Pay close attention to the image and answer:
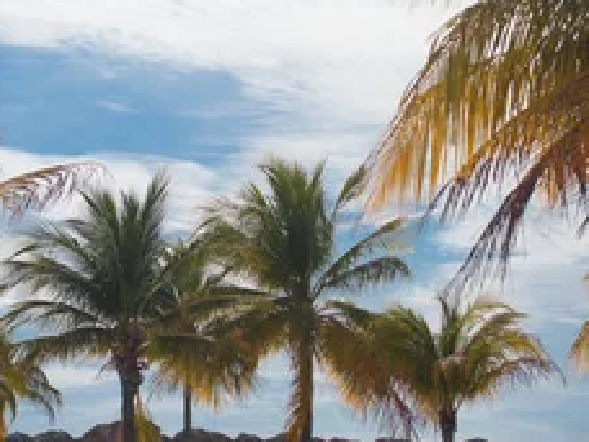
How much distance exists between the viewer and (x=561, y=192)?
34.1ft

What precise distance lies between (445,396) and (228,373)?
4632mm

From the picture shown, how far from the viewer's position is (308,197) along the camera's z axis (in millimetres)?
24354

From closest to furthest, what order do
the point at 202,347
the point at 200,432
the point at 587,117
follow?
the point at 587,117
the point at 202,347
the point at 200,432

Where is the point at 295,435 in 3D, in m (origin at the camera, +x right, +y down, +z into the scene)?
(0.02, 4.27, 24.04)

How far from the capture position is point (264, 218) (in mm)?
24318

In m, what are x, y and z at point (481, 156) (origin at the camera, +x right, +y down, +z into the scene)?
(1.60, -0.55, 10.17)

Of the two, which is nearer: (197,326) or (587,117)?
(587,117)

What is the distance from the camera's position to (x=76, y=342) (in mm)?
24934

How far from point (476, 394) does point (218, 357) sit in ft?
18.2

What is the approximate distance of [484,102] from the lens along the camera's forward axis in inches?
403

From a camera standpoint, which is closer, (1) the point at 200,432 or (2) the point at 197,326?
(2) the point at 197,326

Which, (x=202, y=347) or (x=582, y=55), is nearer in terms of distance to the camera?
(x=582, y=55)

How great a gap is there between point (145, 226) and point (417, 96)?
15.8 m

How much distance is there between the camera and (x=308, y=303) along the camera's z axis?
24.1 meters

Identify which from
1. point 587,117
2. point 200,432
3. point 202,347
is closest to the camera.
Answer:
point 587,117

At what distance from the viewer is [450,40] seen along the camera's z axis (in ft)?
31.8

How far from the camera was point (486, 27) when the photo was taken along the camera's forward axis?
31.5ft

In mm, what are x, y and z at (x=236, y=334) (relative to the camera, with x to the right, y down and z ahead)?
(-1164, 2264, 23925)

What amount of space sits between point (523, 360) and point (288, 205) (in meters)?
5.99

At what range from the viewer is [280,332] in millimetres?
23869

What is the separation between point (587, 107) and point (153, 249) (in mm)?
16314

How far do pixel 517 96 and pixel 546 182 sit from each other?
2.59 ft
